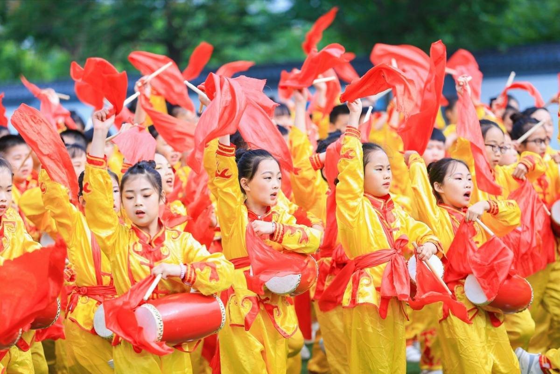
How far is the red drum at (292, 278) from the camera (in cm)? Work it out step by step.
Endpoints: (269, 290), (316, 262)
Physical size ≈ 28.0 cm
Size in pixels = √((316 − 269)² + (290 − 262)²) = 55 px
Focal length ≈ 1680 px
Distance = focal length × physical size ÷ size in pixels = 1680 × 28.0 ÷ 55 = 855.3 cm
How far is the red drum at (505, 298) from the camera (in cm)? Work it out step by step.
Endpoints: (464, 294), (533, 294)
Physical size ≈ 37.7 cm
Size in pixels = 533 − 464 = 69 px
Distance = focal length × physical size ÷ size in pixels = 1680 × 37.7 ÷ 69 = 917.9 cm
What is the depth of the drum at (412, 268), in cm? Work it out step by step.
Endpoints: (407, 267), (443, 267)
Physical size ≈ 19.8 cm
Size in pixels = 443 − 407 = 36 px
Distance = focal length × physical size ÷ size in pixels = 1680 × 19.8 ÷ 36 = 924.0 cm
